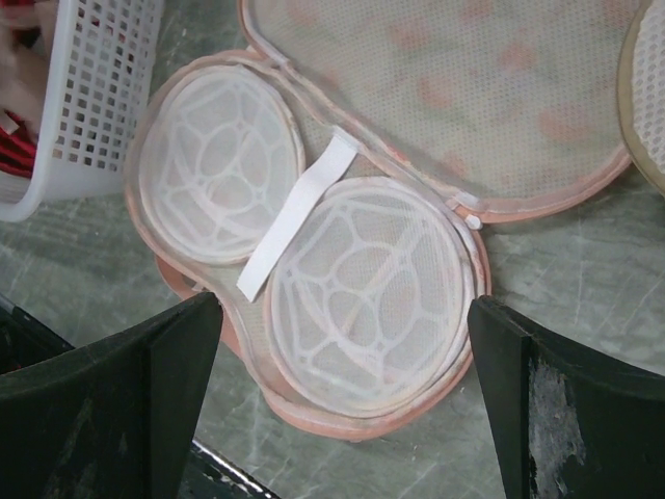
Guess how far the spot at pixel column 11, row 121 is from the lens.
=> 18.5 in, roughly.
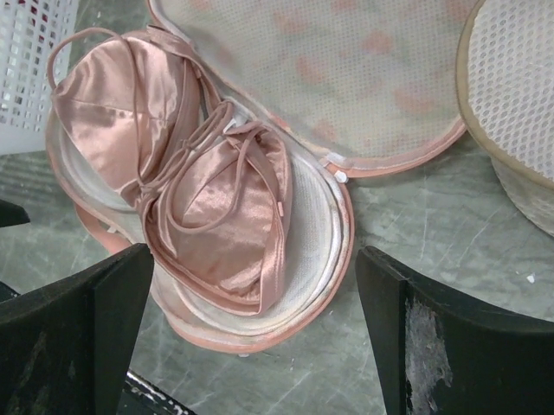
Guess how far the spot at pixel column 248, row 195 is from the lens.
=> 10.6 in, roughly.
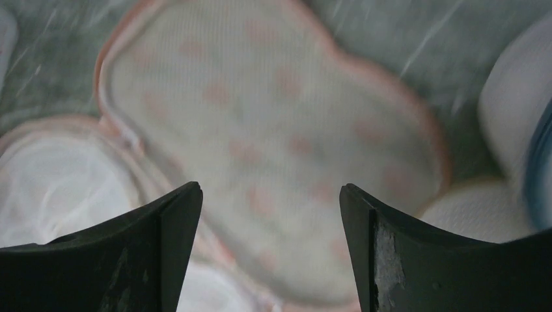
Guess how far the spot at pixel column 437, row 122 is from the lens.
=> 8.8 in, roughly.
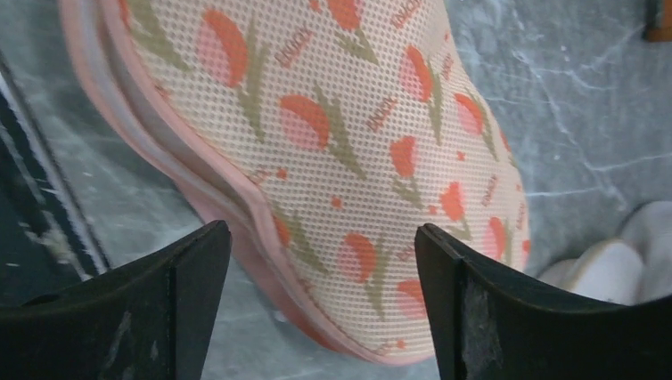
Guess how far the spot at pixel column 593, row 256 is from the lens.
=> 13.3 in, roughly.
